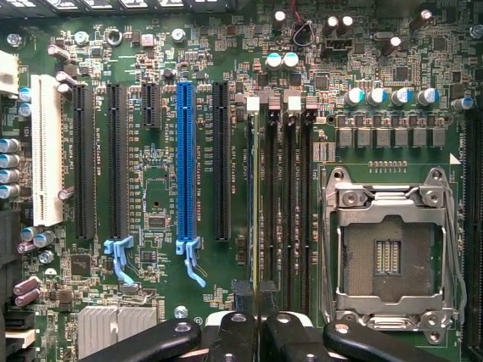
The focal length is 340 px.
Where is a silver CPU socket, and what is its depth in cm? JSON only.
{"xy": [388, 257], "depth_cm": 19.2}
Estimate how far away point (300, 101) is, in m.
0.194
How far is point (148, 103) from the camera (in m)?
0.192
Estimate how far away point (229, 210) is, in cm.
19.4
